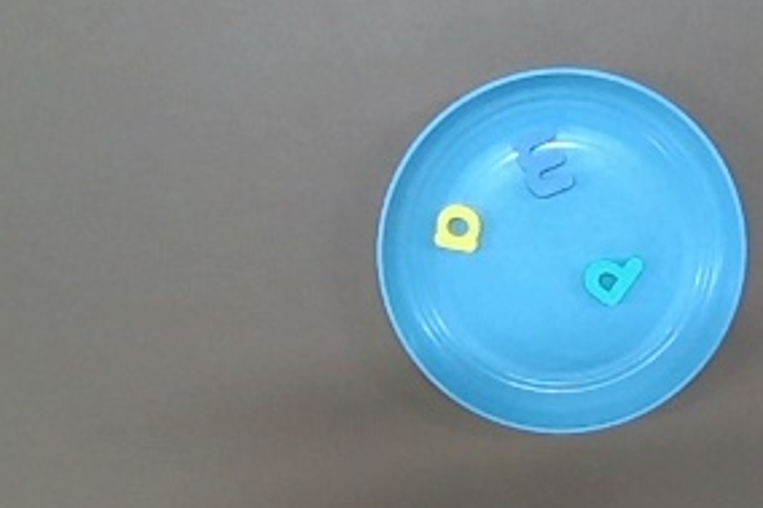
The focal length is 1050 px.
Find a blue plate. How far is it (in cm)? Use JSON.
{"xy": [560, 229], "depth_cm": 57.4}
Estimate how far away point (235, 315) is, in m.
0.590
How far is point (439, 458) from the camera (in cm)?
60.3
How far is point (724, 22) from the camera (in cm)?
56.2
